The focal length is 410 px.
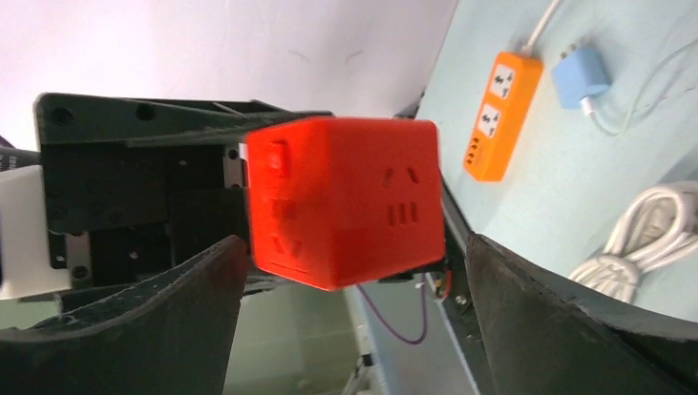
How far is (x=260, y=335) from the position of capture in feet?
6.38

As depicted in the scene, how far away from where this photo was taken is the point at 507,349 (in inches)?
4.22

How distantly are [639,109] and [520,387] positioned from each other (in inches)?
13.87

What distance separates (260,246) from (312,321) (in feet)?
6.39

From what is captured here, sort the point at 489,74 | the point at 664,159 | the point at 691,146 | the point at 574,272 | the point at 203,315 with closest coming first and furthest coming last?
the point at 203,315
the point at 691,146
the point at 664,159
the point at 574,272
the point at 489,74

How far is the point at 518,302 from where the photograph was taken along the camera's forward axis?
0.10m

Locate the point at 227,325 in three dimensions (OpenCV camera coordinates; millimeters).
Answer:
(-37, 39, 125)

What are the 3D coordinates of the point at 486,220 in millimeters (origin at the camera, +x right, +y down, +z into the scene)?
(190, 32, 564)

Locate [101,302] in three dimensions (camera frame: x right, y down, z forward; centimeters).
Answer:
(-4.9, 2.1, 8.2)

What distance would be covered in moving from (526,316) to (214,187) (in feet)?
0.62

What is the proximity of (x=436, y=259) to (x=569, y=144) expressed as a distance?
33.5 centimetres

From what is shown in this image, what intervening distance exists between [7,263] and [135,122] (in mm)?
81

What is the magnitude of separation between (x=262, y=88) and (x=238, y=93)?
42mm

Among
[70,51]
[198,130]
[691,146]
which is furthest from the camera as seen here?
[70,51]

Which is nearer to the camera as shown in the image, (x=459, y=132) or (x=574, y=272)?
(x=574, y=272)

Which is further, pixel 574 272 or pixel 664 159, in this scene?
pixel 574 272

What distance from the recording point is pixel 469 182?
59.7cm

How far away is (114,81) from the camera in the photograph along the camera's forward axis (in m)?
0.65

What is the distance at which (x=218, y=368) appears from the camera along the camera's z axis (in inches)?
4.60

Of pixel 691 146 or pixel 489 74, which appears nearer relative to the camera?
pixel 691 146

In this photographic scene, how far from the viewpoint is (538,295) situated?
88 mm

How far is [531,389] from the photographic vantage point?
92 millimetres

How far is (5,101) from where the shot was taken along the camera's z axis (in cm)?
62.8
